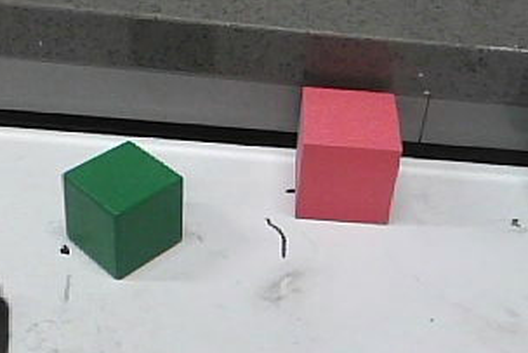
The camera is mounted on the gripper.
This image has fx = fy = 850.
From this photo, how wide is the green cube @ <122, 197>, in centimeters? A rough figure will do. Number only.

7

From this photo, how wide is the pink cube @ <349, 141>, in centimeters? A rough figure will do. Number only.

6

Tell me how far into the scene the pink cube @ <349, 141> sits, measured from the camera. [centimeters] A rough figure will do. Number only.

50

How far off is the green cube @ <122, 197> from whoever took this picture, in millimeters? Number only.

460

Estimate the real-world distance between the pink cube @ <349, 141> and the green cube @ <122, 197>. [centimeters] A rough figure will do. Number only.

13

